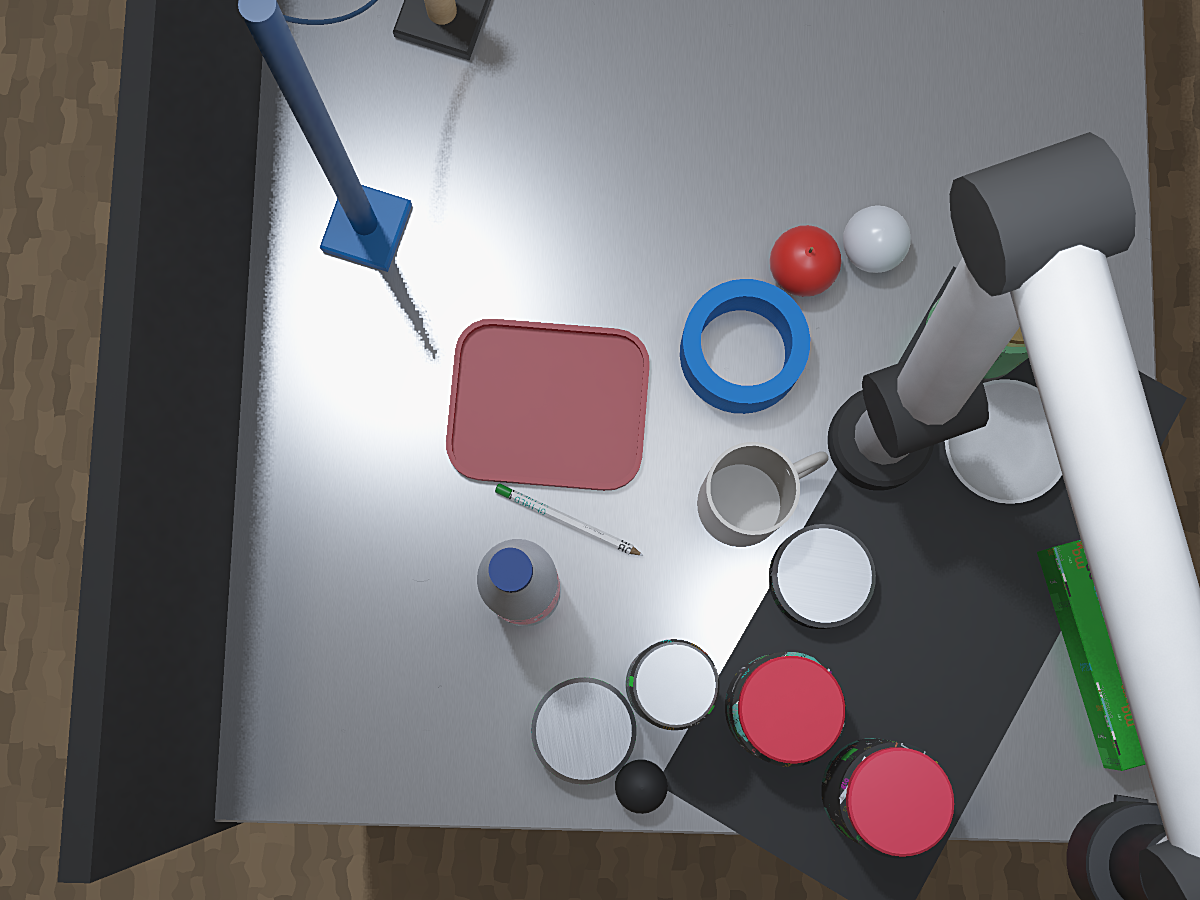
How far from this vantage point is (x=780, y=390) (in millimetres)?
1233

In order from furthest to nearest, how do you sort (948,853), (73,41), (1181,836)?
(73,41) > (948,853) > (1181,836)

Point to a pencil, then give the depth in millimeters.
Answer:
(566, 520), 1255 millimeters

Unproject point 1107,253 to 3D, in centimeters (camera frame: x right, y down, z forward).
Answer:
(25.8, -10.0, 76.1)

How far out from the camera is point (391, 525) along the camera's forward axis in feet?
4.141

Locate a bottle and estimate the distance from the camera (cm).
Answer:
(519, 582), 102.5 cm

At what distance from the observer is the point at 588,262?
4.260 feet

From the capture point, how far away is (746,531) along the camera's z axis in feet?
3.799

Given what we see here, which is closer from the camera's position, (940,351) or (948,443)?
(940,351)

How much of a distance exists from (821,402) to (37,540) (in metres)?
1.352

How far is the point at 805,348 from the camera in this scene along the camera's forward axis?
1.238 m

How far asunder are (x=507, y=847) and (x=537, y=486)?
99.3 cm

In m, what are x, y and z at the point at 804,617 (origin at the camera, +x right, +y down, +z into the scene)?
(0.166, 0.136, 1.217)

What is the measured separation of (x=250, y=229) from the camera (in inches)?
51.07

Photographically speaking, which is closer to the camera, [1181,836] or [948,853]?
[1181,836]

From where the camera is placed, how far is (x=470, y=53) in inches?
51.95

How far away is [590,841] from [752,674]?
1.036 m

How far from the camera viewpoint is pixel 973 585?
125.6cm

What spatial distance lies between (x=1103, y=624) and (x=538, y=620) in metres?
0.455
